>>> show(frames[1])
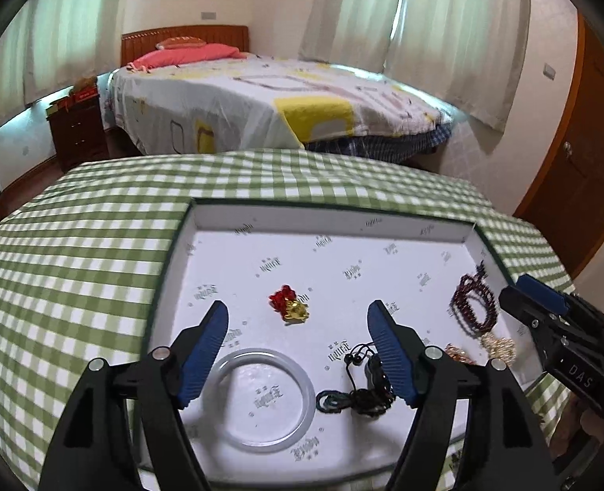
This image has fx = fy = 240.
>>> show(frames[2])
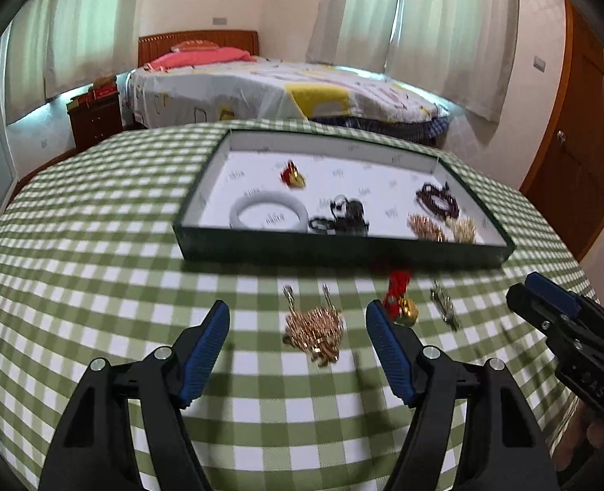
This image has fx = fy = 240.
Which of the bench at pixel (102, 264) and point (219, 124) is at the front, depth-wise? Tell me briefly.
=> The bench at pixel (102, 264), by the look of it.
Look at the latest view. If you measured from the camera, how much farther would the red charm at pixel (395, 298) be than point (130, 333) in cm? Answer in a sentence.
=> It's 3.7 centimeters farther away.
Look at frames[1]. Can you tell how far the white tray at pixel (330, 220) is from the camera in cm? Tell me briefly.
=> About 23.1 centimeters from the camera.
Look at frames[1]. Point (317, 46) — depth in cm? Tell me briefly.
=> 144.9 centimeters.
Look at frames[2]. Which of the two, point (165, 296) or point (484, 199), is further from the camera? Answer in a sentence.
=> Point (484, 199) is the more distant one.
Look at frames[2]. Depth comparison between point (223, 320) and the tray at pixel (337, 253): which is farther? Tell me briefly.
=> the tray at pixel (337, 253)
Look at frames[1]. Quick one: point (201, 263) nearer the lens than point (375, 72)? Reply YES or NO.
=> YES.
